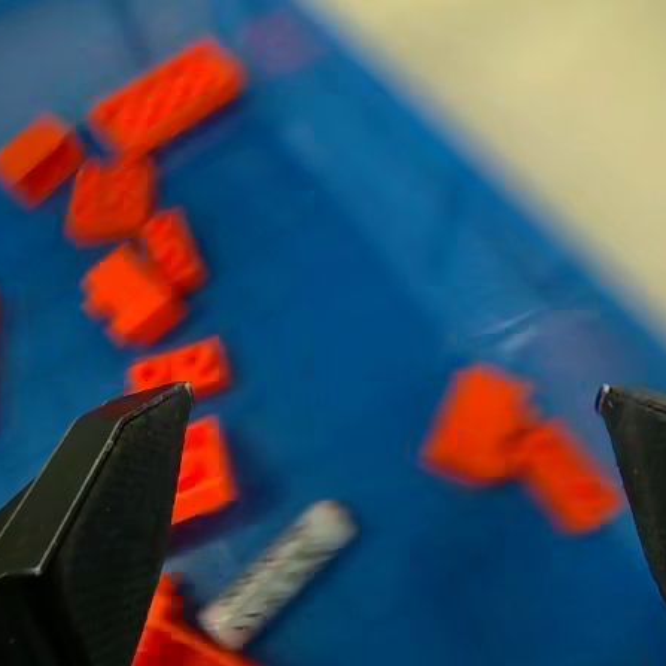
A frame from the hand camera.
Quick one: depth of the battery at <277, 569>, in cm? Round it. 16 centimetres.
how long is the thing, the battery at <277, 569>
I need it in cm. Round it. 5 centimetres.
